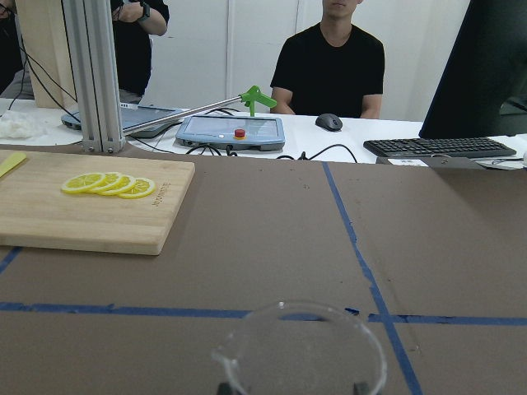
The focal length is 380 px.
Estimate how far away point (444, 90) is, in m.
0.72
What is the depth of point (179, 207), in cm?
52.8
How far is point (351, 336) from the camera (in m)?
0.34
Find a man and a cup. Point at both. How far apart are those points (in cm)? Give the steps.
Man: pixel (330, 66), depth ≈ 160.9 cm
Cup: pixel (293, 347), depth ≈ 31.9 cm
Difference in the image plane ≈ 72.3 cm
Depth difference = 160.9 - 31.9 = 129.0 cm
Distance = √(difference in the image plane² + depth difference²) = √(72.3² + 129.0²) = 147.9 cm
